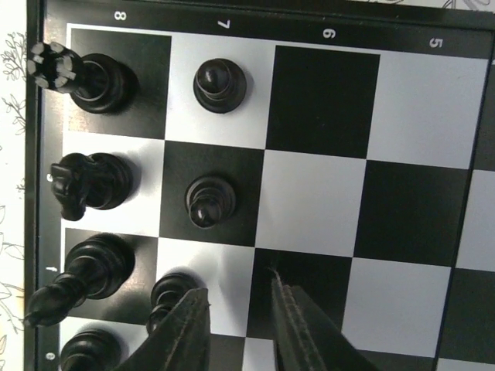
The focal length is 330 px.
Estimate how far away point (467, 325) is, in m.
0.108
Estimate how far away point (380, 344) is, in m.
0.110
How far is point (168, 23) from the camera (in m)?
0.100
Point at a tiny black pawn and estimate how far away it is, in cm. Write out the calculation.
Position in the image: (90, 352)
Edge pixels: (62, 350), (121, 350)
Span in pixels = 121 - 62 = 59 px
Actual span: about 1.9 cm
Depth = focal length * actual span / span in pixels = 330 * 1.9 / 59 = 10.6 cm
